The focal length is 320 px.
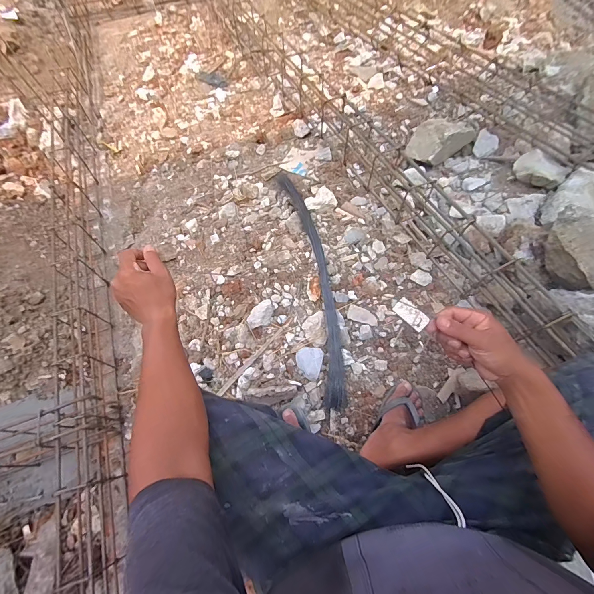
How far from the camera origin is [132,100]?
4.771ft

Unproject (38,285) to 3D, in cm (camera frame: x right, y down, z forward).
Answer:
(-88.5, -3.9, 108.9)

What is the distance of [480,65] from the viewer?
1.198m

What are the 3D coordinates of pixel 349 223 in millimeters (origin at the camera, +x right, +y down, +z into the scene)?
(169, -236, 1024)

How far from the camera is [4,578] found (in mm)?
748

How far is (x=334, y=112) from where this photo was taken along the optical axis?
3.611 ft

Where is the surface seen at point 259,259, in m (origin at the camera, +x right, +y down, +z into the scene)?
(-0.115, -0.115, 0.964)

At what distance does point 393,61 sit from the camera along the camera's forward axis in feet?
4.543

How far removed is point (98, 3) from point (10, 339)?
6.702ft

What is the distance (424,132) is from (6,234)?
153.0 centimetres

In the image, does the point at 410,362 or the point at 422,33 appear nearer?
the point at 410,362

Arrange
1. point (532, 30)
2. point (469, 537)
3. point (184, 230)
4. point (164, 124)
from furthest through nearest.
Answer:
1. point (532, 30)
2. point (164, 124)
3. point (184, 230)
4. point (469, 537)

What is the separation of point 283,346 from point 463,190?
2.734ft

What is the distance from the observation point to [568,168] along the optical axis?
0.997m

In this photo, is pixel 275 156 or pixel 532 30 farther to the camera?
pixel 532 30

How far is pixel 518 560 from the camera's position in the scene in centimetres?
33.8

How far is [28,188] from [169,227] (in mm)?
633

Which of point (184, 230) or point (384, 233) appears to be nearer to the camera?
point (384, 233)

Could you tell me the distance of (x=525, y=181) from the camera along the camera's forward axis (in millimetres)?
1036

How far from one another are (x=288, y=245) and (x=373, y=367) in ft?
1.442

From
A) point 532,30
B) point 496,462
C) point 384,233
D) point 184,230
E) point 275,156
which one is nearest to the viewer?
point 496,462

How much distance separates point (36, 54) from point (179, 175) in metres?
1.158

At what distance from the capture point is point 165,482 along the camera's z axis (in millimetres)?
336
